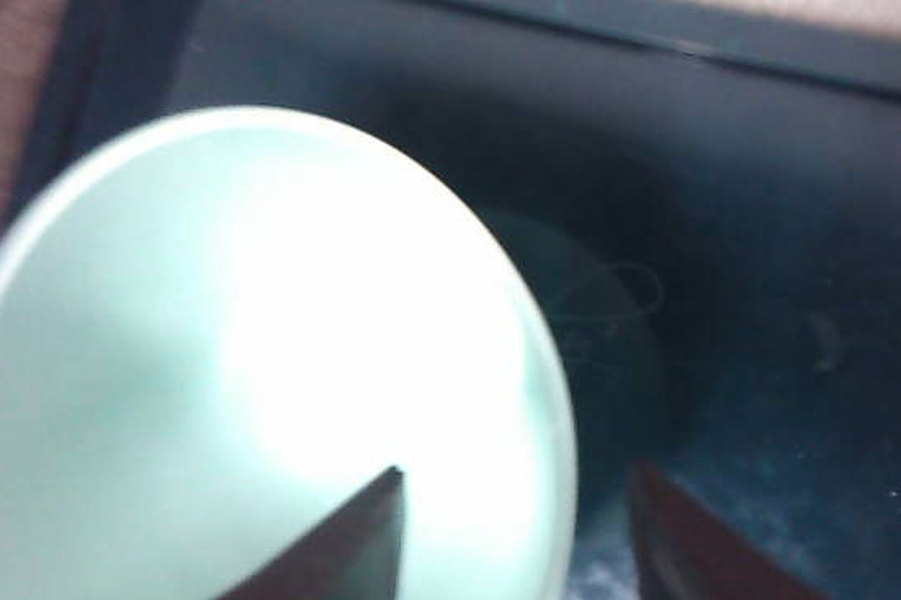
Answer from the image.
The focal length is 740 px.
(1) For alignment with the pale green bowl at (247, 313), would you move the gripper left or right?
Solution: Left.
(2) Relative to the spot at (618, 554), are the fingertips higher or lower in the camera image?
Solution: Higher.
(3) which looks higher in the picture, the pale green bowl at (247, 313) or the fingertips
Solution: The pale green bowl at (247, 313).
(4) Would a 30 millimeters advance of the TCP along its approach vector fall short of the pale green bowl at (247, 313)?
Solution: Yes.
